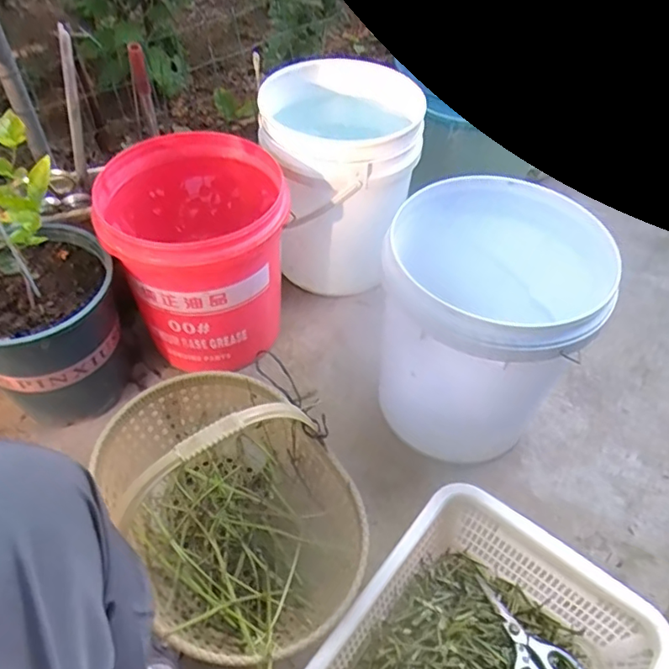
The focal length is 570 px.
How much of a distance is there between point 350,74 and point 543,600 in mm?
962

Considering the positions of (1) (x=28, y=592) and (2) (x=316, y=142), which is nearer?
(1) (x=28, y=592)

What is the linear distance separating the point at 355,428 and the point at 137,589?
0.495m

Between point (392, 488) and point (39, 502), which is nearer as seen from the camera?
point (39, 502)

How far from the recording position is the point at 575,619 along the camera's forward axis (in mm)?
769

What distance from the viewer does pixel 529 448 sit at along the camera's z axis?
0.978 meters

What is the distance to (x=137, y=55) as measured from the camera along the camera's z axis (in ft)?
3.038

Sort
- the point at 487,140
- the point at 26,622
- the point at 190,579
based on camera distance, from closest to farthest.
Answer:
the point at 26,622, the point at 190,579, the point at 487,140

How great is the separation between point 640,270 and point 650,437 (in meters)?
0.458

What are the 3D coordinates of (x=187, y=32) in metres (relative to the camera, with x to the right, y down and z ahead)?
(-0.432, -0.890, 1.680)

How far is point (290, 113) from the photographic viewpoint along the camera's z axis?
3.566ft

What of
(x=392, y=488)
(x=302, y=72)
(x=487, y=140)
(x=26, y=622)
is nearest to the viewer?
(x=26, y=622)

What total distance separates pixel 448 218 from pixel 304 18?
0.605 metres

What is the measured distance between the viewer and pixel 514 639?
29.24 inches

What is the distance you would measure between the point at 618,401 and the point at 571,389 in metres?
0.085

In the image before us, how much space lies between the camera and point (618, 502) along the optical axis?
0.919m

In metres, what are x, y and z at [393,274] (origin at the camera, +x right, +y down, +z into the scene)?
(0.077, -0.078, 0.744)

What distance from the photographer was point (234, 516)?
0.821 metres

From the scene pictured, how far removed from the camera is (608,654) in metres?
0.738

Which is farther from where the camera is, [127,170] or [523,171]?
[523,171]

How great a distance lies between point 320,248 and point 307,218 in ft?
0.267

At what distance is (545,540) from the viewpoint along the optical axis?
75.7 cm

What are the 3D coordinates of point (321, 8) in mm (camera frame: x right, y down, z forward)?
(-27, -678, 1187)
